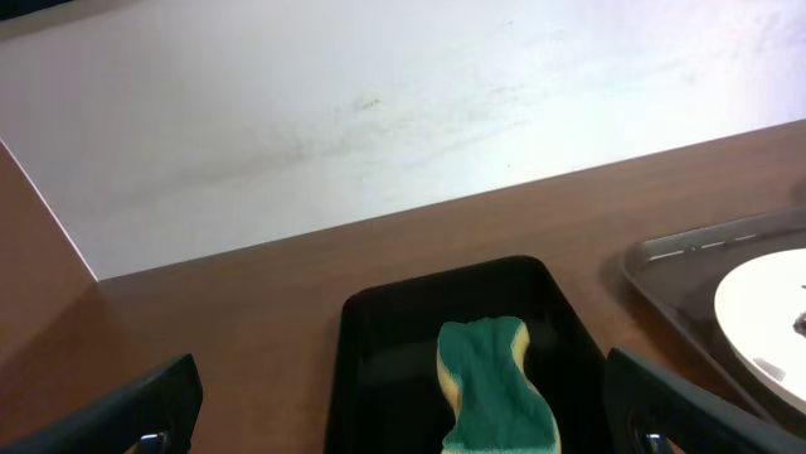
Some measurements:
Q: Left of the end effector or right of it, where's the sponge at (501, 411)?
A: right
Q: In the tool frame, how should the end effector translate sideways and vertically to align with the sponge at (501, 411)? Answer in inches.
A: right: 2 inches, down: 6 inches
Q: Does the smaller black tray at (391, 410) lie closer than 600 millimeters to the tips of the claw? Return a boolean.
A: true
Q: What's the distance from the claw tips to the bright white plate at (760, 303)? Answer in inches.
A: 14 inches
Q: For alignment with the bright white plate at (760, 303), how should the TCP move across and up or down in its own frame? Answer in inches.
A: right: 11 inches, down: 5 inches
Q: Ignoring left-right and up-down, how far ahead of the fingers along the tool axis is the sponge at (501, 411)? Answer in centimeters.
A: 11 centimeters
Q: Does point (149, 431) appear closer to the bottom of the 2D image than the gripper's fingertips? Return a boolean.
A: true
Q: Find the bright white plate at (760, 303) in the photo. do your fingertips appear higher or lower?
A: lower
